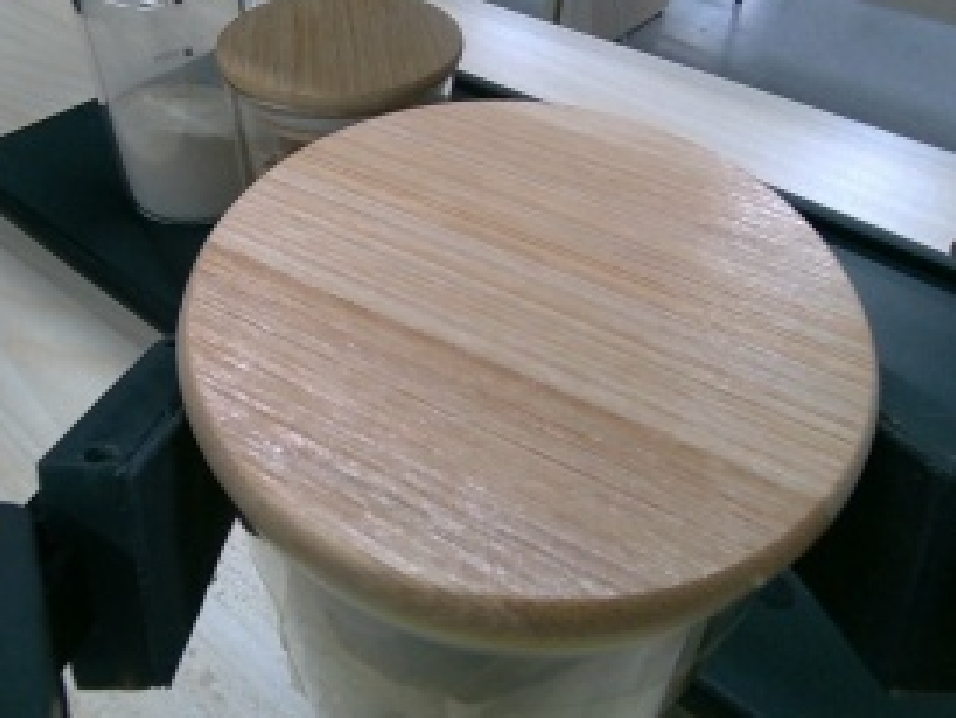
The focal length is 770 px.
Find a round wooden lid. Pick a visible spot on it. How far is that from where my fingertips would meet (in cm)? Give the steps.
Where the fingertips would meet: at (487, 361), depth ≈ 11.2 cm
Round wooden lid: at (523, 351), depth ≈ 6.0 cm
Forward = object depth - fingertip depth = 6.0 - 11.2 = -5.2 cm
Right of the fingertips ≈ -0.1 cm
Down from the fingertips ≈ -0.4 cm
Distance = √(forward² + right² + down²) = √((-5.2)² + (-0.1)² + (-0.4)²) = 5.2 cm
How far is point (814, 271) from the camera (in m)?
0.067
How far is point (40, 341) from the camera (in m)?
0.245
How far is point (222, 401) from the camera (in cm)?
5.7
